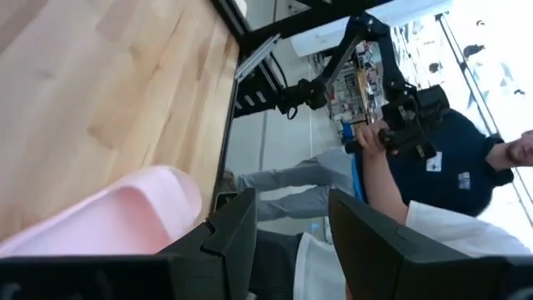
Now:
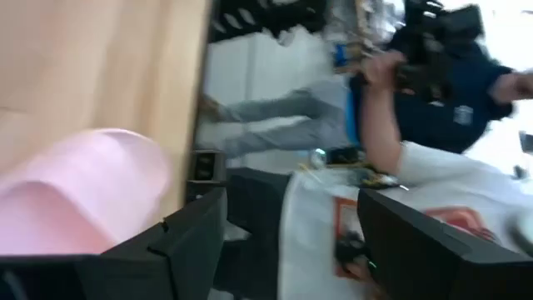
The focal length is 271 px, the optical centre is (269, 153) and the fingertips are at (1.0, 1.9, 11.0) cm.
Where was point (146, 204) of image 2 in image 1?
[189, 220]
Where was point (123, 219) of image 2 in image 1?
[175, 227]
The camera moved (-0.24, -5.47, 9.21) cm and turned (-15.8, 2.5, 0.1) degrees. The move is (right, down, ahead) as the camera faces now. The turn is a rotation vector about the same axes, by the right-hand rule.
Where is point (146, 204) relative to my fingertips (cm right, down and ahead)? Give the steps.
Match in image 1: (189, 220)
Lens distortion: small
With the camera's turn undone = (189, 220) rotated by (15.8, -2.5, -0.1) degrees = (178, 144)
Parallax in y = 144 - 204 = -60 px
Pixels from centre = 144 - 153 = -9 px
Depth = (focal length · move down - pixels from centre · move ahead) / parallax = (271 · (-5.47) - (-9) · 9.21) / (-60) = (-1482.37 - (-82.89)) / (-60) = -1399.48 / (-60) = 23.3 cm
Right of the camera = (x - centre x) · depth / focal length = (146 - 269) · 23.3 / 271 = -10.6 cm
Down from the camera = (y - centre y) · depth / focal length = (204 - 153) · 23.3 / 271 = 4.4 cm
From the fingertips = (right, down, depth) - fingertips = (-10.6, 4.4, 23.3) - (1.0, 1.9, 11.0) = (-11.6, 2.5, 12.3) cm
Between the fingers? no
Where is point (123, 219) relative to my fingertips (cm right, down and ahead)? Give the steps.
Match in image 1: (175, 227)
Lens distortion: small
With the camera's turn undone = (175, 227) rotated by (15.8, -2.5, -0.1) degrees = (165, 151)
Parallax in y = 151 - 219 = -68 px
Pixels from centre = 151 - 153 = -2 px
Depth = (focal length · move down - pixels from centre · move ahead) / parallax = (271 · (-5.47) - (-2) · 9.21) / (-68) = (-1482.37 - (-18.42)) / (-68) = -1463.95 / (-68) = 21.5 cm
Right of the camera = (x - centre x) · depth / focal length = (123 - 269) · 21.5 / 271 = -11.6 cm
Down from the camera = (y - centre y) · depth / focal length = (219 - 153) · 21.5 / 271 = 5.2 cm
From the fingertips = (right, down, depth) - fingertips = (-11.6, 5.2, 21.5) - (1.0, 1.9, 11.0) = (-12.6, 3.3, 10.5) cm
Between the fingers? no
